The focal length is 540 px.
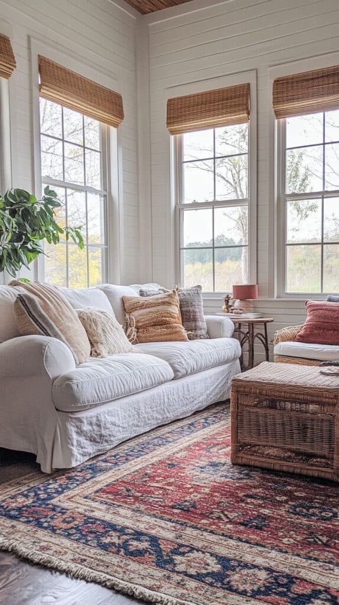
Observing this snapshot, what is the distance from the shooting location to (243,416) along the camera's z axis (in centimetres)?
283

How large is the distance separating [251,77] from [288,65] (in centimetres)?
37

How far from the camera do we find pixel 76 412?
9.16 ft

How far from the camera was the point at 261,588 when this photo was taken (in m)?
1.66

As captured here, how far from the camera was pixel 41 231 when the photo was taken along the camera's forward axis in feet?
12.8

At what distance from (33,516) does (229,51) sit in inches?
187

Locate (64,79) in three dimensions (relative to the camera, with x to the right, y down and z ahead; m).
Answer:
(-0.92, -1.95, 4.72)

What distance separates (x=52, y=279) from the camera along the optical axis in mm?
4688

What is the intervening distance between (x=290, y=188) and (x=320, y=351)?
6.20 feet

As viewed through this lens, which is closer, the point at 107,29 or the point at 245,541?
the point at 245,541

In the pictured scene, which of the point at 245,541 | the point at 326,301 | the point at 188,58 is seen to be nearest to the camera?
the point at 245,541

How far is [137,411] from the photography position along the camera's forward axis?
326 centimetres

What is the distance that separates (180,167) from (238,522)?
4.34 m

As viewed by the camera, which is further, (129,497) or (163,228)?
(163,228)

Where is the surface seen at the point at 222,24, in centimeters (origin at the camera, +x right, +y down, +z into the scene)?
(53, -277, 539)

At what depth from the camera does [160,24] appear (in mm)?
5734

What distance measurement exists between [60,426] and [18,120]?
2668 mm

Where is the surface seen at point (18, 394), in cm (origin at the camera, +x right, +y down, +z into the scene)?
(-80, 49, 284)

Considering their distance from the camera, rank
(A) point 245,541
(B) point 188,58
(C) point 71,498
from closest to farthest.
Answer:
1. (A) point 245,541
2. (C) point 71,498
3. (B) point 188,58

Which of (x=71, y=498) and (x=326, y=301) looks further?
(x=326, y=301)

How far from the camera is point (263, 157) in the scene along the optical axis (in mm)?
5242

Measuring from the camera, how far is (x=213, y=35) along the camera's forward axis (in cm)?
545

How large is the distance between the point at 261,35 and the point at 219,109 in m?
0.77
